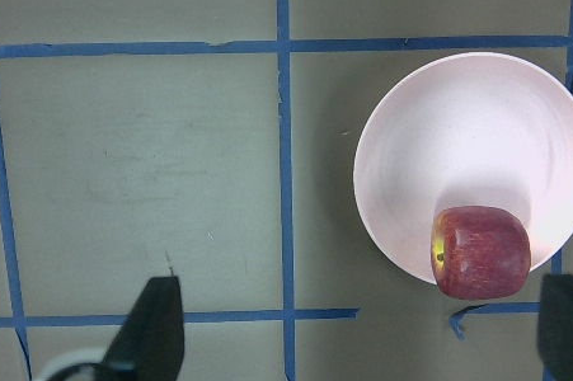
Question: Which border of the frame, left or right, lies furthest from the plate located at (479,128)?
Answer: left

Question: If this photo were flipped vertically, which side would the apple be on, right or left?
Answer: right

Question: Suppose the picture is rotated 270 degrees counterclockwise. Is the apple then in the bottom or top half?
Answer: bottom

